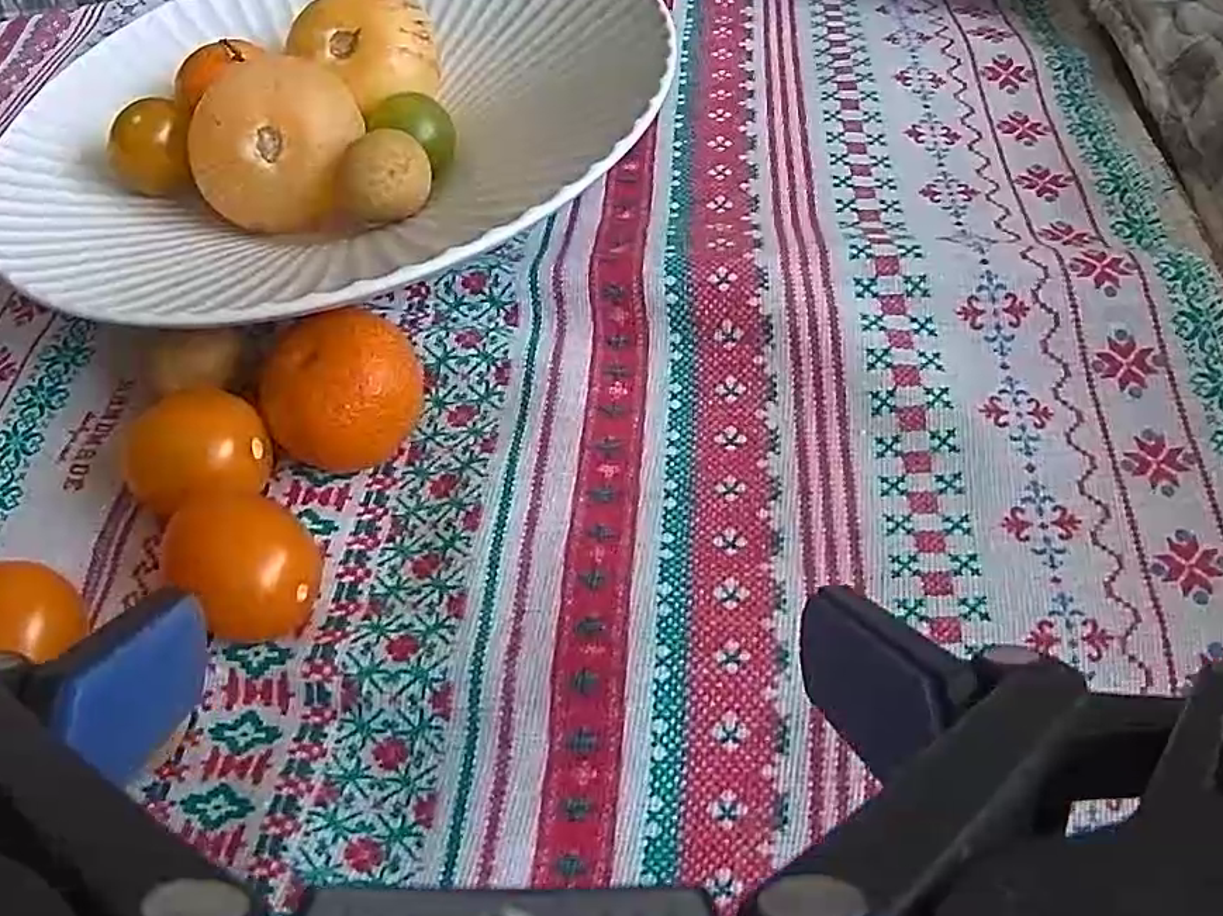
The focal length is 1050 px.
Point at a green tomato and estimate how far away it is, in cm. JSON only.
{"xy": [420, 117], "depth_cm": 30.0}
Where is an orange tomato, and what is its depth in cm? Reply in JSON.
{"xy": [239, 556], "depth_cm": 20.2}
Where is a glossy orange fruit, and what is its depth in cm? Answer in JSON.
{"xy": [341, 384], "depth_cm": 23.0}
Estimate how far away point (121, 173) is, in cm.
30.3
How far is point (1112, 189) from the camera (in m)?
0.267
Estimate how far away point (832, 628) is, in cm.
12.0
